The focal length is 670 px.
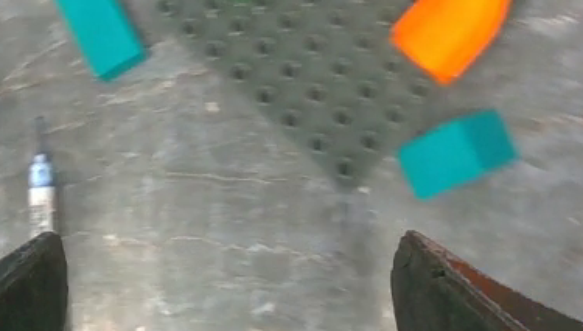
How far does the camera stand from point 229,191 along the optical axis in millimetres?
309

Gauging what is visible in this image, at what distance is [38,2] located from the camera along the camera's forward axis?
12.79 inches

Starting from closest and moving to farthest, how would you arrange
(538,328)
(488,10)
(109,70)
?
(538,328) < (488,10) < (109,70)

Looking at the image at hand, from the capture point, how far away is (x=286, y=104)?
304 millimetres

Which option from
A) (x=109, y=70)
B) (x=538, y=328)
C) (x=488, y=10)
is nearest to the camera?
(x=538, y=328)

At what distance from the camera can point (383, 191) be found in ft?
1.007

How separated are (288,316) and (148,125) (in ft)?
0.361

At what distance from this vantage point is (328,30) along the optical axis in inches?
12.09

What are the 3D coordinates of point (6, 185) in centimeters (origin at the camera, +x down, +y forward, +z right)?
(1.0, 31.4, -13.8)

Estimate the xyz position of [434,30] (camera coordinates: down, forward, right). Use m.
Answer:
(-0.058, 0.293, 0.060)

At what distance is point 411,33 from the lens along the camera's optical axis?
29.5 centimetres

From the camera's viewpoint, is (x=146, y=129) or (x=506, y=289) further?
(x=146, y=129)

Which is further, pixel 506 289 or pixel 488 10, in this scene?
pixel 488 10

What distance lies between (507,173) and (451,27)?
0.070 m

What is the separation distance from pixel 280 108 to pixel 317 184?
3.9cm

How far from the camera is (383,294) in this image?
301mm

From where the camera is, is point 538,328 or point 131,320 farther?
point 131,320

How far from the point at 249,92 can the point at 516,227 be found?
132mm

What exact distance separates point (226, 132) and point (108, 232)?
0.072 meters

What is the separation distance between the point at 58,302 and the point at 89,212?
0.591ft

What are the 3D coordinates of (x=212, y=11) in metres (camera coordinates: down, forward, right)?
(-0.071, 0.307, -0.037)

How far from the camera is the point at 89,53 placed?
30.8cm

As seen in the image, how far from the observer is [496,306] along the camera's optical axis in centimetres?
10.3
